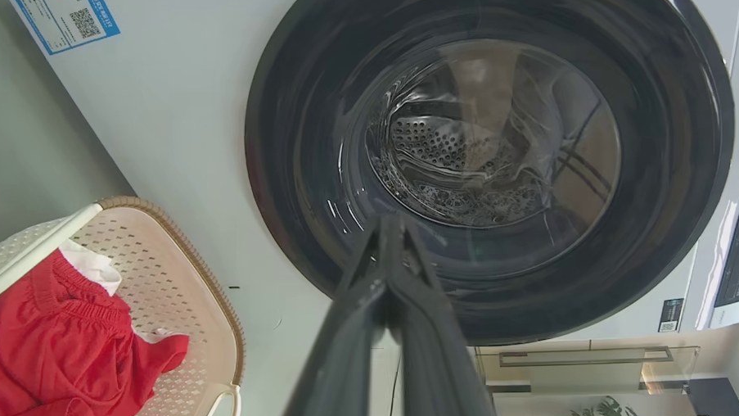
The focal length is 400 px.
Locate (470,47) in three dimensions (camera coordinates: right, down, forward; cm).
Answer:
(9.6, -15.1, 36.9)

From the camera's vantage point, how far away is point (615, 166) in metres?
0.393

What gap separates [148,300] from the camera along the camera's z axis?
19.27 inches

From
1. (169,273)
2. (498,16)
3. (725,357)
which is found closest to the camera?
(498,16)

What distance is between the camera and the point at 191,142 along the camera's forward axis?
1.588ft

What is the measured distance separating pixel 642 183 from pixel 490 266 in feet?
0.689

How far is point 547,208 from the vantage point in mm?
470

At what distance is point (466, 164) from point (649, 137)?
19.2 centimetres

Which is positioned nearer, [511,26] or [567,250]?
[511,26]

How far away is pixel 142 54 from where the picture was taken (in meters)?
0.436

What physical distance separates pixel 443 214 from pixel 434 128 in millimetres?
120

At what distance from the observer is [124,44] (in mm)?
434

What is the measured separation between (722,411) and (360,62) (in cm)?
414.5

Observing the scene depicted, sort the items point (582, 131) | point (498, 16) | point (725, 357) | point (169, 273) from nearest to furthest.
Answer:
point (498, 16) → point (582, 131) → point (169, 273) → point (725, 357)

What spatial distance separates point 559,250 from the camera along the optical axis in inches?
18.76

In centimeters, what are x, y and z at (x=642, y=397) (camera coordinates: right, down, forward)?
(221.3, 154.2, 301.7)

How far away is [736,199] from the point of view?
435 mm

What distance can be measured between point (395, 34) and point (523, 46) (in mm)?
117

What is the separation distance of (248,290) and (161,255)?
183mm

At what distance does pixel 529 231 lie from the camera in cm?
49.4

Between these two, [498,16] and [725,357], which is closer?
[498,16]

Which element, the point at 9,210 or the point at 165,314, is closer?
the point at 9,210

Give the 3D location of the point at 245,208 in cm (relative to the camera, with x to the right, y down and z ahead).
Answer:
(-16.0, 0.1, 52.1)
